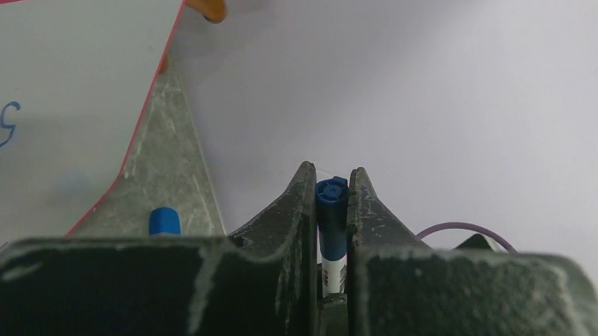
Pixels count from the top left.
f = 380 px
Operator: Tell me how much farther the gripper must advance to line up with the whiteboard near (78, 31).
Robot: About 0.106 metres
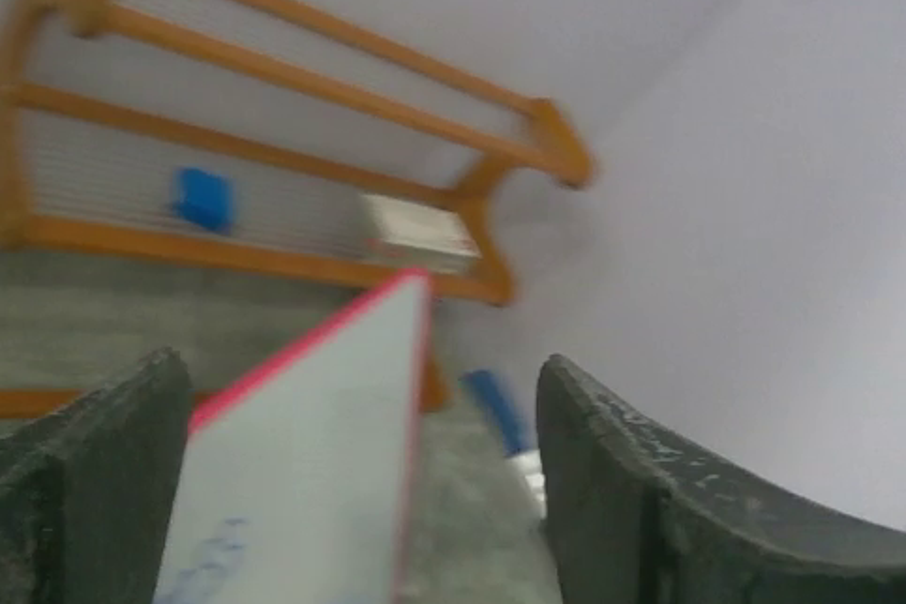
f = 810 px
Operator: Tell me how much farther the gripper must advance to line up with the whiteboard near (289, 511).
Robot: About 0.092 metres
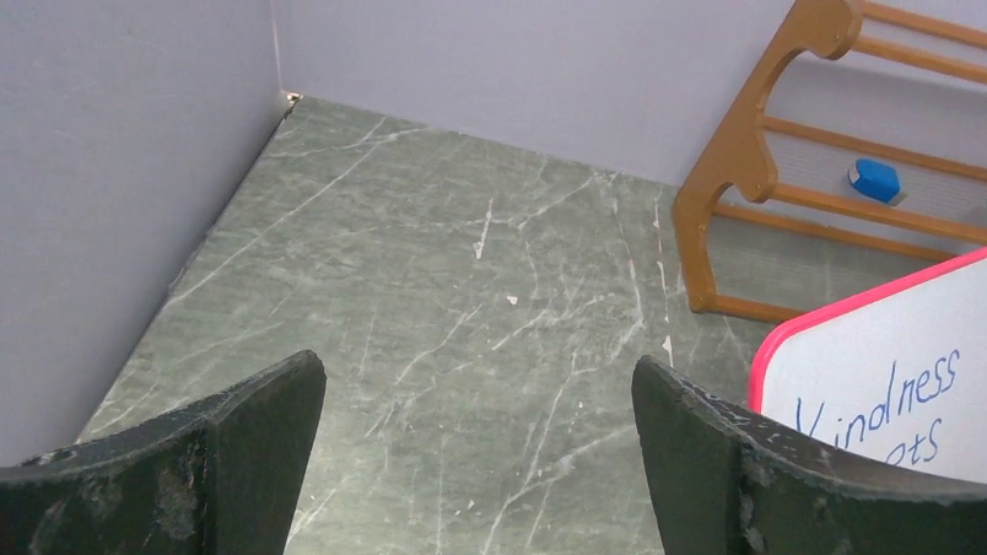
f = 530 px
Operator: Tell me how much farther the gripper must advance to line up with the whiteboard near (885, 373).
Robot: About 0.087 metres
